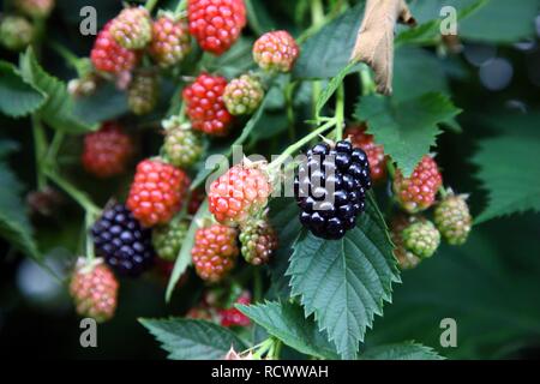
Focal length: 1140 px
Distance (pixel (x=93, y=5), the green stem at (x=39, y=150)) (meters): 0.048
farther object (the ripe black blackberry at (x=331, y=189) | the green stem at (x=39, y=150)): green stem
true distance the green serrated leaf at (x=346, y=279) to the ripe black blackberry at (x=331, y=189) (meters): 0.025
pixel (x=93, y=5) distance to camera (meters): 0.350
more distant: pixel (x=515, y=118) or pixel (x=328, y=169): pixel (x=515, y=118)
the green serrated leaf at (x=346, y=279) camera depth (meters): 0.277
